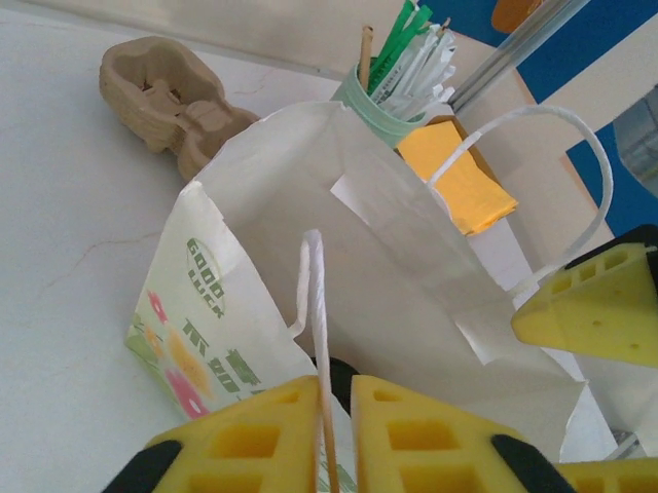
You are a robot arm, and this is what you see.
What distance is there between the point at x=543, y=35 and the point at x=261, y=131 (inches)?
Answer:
31.6 inches
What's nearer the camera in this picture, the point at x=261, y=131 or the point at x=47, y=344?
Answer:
the point at x=261, y=131
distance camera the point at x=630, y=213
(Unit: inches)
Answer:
26.6 inches
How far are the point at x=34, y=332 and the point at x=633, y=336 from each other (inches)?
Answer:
15.8 inches
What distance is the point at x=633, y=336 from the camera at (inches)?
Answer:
6.6 inches
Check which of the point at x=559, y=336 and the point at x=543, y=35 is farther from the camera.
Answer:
the point at x=543, y=35
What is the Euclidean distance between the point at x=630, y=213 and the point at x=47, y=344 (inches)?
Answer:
32.6 inches
